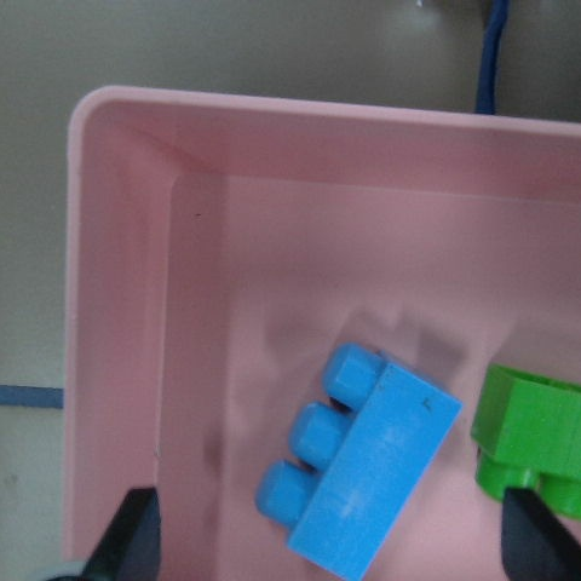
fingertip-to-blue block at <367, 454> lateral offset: right 2.1 cm
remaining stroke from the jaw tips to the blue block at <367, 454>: 8.6 cm
